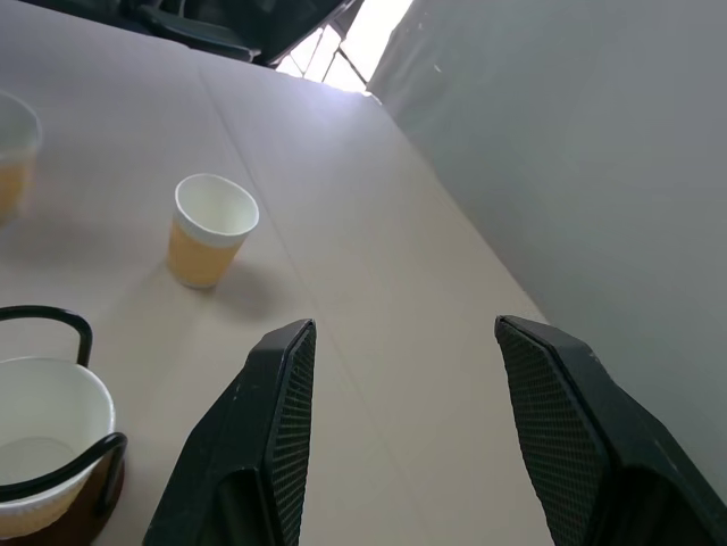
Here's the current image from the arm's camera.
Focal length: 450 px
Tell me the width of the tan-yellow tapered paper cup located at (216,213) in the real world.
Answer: It measures about 0.060m.
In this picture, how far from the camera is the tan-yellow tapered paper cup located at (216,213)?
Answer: Roughly 0.408m.
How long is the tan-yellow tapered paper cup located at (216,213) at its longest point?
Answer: 0.100m, roughly.
